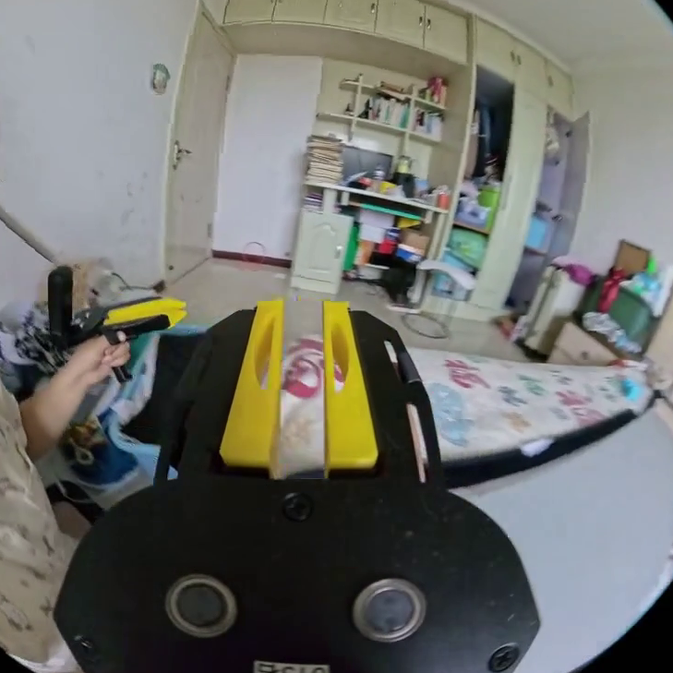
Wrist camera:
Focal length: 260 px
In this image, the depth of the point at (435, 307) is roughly 9.0 feet.
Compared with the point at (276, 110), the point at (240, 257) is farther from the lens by 2.8 feet.
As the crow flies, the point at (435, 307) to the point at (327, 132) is 7.5 feet.
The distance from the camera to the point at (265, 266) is 9.8 feet.
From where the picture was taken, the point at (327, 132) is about 7.6 feet away.
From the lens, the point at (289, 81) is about 6.4 feet away.
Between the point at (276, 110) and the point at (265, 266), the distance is 6.1 feet.
